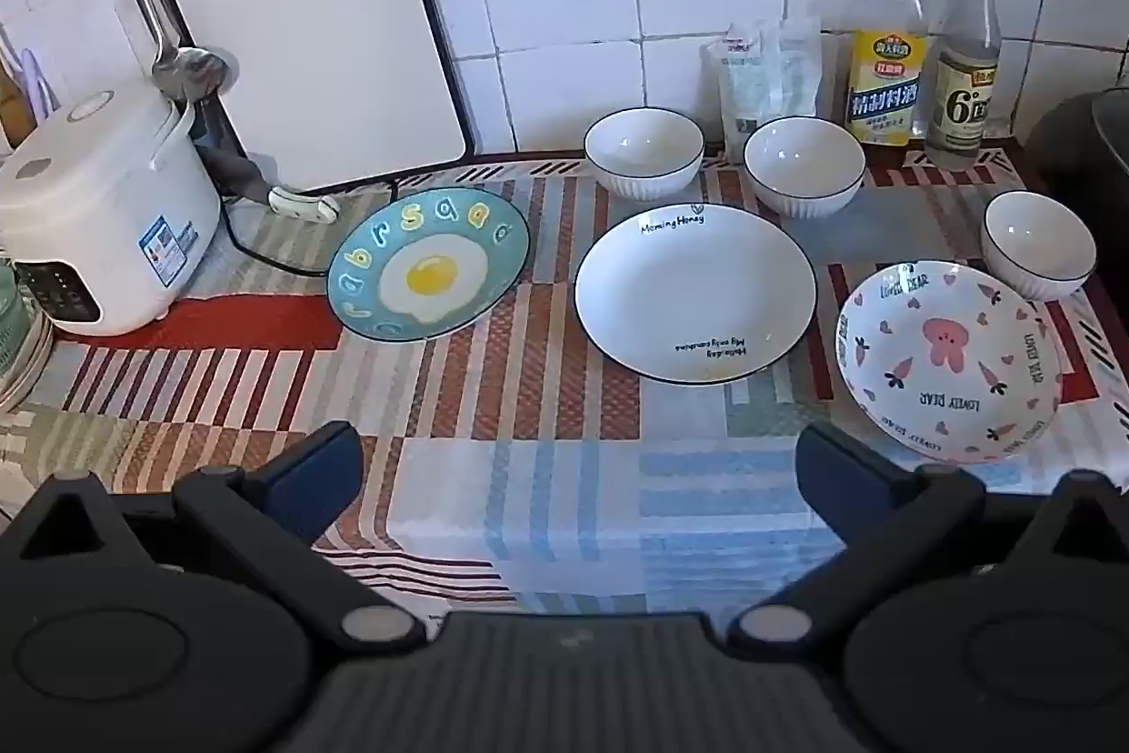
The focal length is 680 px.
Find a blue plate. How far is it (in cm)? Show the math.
Pixel: (430, 260)
Opposite edges: (335, 310), (522, 216)
Span in the image = √((522 − 335)² + (310 − 216)²) = 209 px
Real span ≈ 19.5 cm
Distance from the camera = focal length × real span / span in the image = 680 × 19.5 / 209 = 63.4 cm
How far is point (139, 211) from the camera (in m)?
0.554
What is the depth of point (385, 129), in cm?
66.7
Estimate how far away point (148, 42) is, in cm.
57.3
